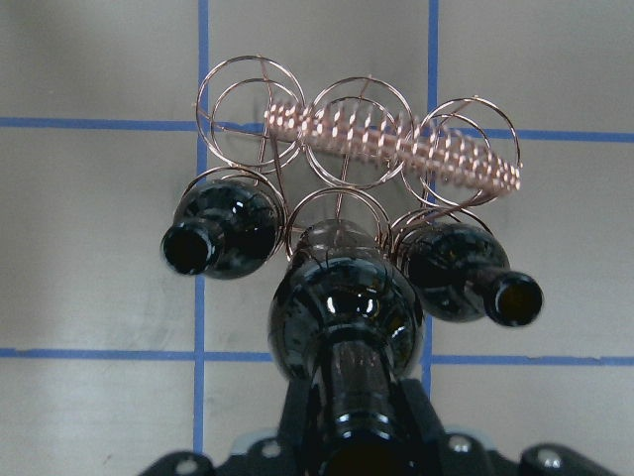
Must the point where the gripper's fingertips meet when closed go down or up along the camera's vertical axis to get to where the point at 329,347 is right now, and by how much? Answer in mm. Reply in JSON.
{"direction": "up", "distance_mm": 20}

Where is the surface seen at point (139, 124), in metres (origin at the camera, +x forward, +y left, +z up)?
(0.467, 0.187, 0.113)

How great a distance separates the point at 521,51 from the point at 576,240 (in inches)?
8.09

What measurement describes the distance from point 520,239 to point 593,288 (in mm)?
95

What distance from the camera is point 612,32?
1.560 feet

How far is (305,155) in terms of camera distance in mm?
466

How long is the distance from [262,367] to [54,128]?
0.32 meters

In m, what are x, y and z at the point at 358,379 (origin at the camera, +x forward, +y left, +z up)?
(0.137, -0.011, -0.043)

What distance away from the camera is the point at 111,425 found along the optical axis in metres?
0.47

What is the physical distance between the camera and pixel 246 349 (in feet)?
1.56

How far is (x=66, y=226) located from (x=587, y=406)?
1.893 feet

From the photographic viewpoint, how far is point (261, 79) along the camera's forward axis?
18.36 inches

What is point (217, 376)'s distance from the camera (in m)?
0.47

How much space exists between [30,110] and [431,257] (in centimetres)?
42.5

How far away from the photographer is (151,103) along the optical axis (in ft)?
1.53

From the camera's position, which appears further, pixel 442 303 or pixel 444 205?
pixel 444 205

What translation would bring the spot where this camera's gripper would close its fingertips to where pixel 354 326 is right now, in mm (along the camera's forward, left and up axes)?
(15, -1, 25)

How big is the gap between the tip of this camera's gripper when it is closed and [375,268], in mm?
63

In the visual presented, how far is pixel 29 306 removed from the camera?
46.9cm

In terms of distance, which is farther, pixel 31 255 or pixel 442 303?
pixel 31 255

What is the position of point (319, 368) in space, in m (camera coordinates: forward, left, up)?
(0.157, 0.001, -0.046)

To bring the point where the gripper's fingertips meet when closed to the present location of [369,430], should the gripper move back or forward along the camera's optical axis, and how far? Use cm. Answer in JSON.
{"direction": "back", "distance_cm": 4.6}

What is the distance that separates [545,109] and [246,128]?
1.020ft

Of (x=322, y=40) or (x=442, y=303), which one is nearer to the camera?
(x=442, y=303)

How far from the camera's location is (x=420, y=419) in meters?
0.13
